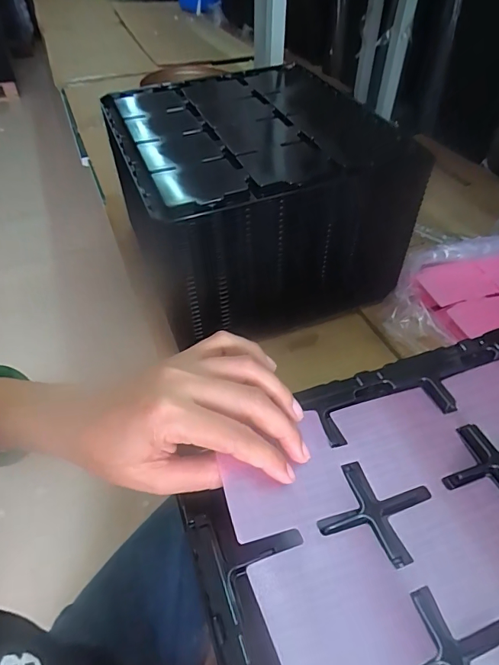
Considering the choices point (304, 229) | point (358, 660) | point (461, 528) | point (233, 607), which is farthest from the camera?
point (304, 229)

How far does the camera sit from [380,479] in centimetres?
29.9

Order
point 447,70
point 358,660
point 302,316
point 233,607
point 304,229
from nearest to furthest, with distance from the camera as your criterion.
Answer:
point 358,660 → point 233,607 → point 304,229 → point 302,316 → point 447,70

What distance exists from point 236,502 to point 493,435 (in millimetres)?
210

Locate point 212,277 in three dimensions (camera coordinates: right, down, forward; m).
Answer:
(-0.046, -0.068, 0.540)

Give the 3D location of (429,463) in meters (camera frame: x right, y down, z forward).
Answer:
(0.131, 0.095, 0.312)

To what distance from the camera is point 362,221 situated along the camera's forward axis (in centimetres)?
51.6

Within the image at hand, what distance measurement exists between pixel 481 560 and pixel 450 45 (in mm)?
975

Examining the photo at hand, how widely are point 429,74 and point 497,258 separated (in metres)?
0.559

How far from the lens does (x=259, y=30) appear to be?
779 millimetres

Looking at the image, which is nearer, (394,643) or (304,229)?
(394,643)

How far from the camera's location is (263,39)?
0.781 m

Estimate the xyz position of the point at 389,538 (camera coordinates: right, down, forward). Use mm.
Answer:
(89, 130, 274)

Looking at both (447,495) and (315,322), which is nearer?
(447,495)

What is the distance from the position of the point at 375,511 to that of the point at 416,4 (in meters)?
0.981

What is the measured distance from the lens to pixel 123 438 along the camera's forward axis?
0.247 meters

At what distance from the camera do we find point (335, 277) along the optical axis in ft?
1.884

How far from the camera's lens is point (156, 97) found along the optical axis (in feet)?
2.098

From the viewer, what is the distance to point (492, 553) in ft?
0.900

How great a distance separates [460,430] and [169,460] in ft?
0.732

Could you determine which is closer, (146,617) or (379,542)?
(379,542)

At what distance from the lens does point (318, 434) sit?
1.011 ft

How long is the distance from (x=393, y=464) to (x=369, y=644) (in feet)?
0.381
